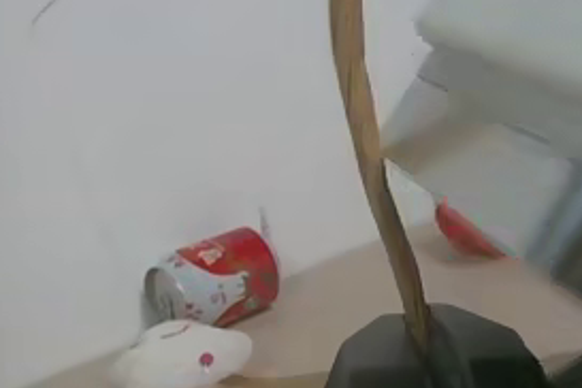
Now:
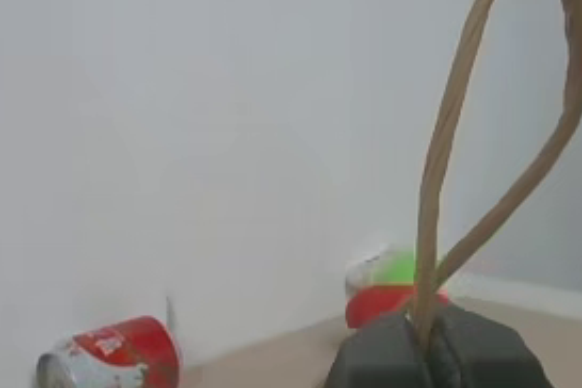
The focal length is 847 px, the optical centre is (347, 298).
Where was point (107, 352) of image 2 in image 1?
[209, 262]
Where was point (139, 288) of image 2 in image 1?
[234, 202]
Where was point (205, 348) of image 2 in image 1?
[302, 257]
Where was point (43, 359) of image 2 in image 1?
[150, 273]
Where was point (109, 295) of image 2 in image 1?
[206, 209]
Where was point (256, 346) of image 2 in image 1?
[350, 253]
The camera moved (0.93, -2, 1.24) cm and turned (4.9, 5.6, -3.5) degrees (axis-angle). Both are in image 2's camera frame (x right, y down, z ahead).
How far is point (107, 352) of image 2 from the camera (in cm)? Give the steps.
Same point in image 1: (209, 262)
Lens distortion: small
With the camera's turn undone = (209, 262) rotated by (-4.9, -5.6, 3.5) degrees = (123, 323)
Shift in y = 323 − 352 = -29 px
Pixels from centre = 323 − 298 = 25 px
Depth = (focal length × move down − pixels from centre × move ahead) / shift = (847 × (-2) − 25 × 1.24) / (-29) = (-1694 − 31) / (-29) = -1725 / (-29) = 59.5 cm
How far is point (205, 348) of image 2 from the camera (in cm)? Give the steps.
Same point in image 1: (302, 257)
Lens distortion: small
With the camera's turn undone = (302, 257) rotated by (-4.9, -5.6, 3.5) degrees = (219, 324)
Shift in y = 324 − 348 = -24 px
Pixels from centre = 324 − 298 = 26 px
Depth = (focal length × move down − pixels from centre × move ahead) / shift = (847 × (-2) − 26 × 1.24) / (-24) = (-1694 − 32.24) / (-24) = -1726.24 / (-24) = 71.9 cm
